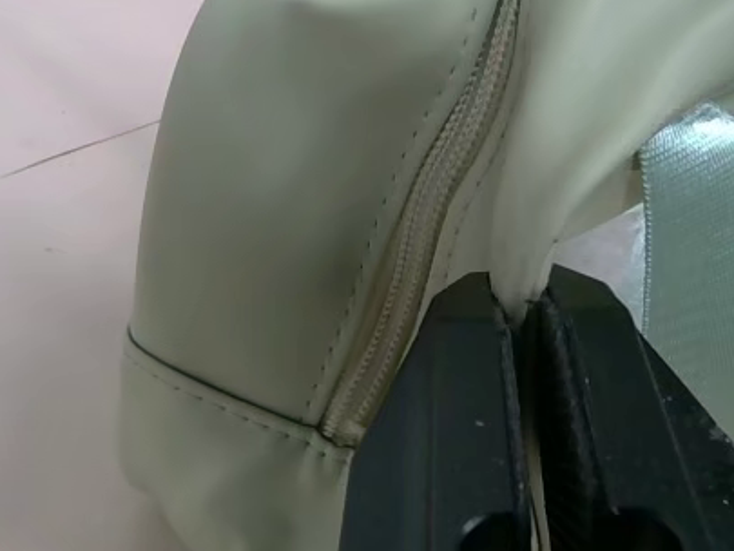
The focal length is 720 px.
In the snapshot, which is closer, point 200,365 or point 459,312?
point 459,312

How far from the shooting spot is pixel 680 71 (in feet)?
0.320

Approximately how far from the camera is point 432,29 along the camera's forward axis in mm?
102

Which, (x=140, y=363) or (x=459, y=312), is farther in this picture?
(x=140, y=363)

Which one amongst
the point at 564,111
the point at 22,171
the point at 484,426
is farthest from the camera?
the point at 22,171

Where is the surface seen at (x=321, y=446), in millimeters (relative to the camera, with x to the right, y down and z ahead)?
(-7, 28, 118)

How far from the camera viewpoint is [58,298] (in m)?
0.225

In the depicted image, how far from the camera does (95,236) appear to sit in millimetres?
250

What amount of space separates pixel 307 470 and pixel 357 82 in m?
0.063

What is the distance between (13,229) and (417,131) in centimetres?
18.4

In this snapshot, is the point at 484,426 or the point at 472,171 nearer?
the point at 484,426

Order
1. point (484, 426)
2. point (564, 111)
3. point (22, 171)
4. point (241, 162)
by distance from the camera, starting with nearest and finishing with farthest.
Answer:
point (484, 426) → point (564, 111) → point (241, 162) → point (22, 171)

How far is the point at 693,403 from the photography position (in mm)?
65

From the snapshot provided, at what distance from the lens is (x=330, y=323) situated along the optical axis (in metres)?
0.116

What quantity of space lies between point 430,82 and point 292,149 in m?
0.024

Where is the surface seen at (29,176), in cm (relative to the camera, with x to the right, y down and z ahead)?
(-11.9, -3.5, 26.7)

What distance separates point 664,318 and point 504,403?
2.34 inches

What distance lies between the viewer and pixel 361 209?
0.366 ft

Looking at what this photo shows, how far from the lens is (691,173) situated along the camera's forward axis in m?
0.105

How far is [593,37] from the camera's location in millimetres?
97

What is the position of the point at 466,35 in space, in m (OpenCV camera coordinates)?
(0.015, -0.035, 0.102)
